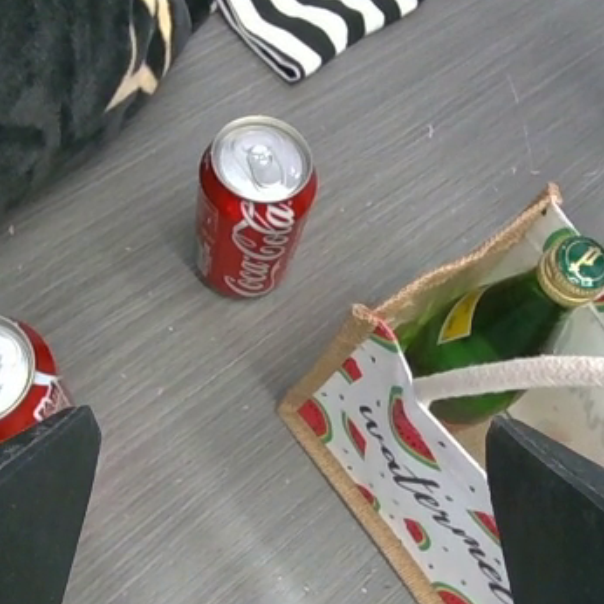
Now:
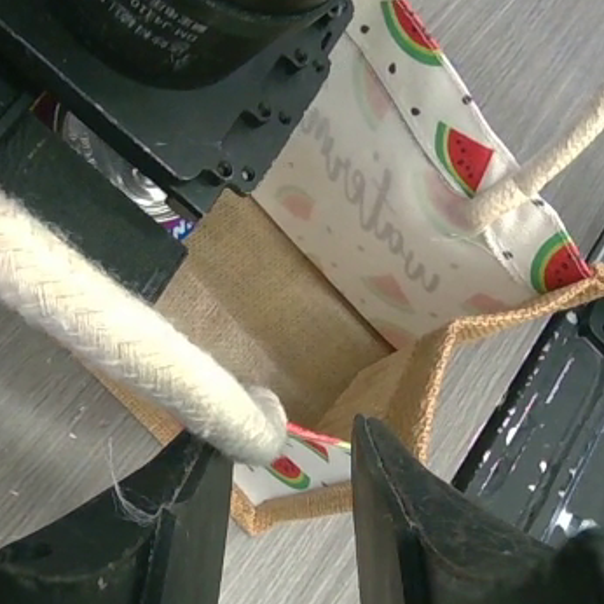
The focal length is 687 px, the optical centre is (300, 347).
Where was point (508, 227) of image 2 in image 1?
out of view
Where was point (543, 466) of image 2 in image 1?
out of view
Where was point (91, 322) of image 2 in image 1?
moved
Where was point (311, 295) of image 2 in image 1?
hidden
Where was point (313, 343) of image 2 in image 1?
hidden
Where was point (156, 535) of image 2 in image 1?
on the gripper
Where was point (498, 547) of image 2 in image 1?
on the gripper
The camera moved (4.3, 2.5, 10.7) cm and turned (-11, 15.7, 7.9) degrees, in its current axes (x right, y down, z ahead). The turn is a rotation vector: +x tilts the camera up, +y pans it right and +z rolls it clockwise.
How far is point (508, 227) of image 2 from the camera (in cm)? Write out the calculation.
Same point in image 1: out of view, so can't triangulate
Depth by eye ≈ 25.7 cm
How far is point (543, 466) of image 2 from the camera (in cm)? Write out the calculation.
Same point in image 1: out of view, so can't triangulate
Depth by eye ≈ 41.2 cm
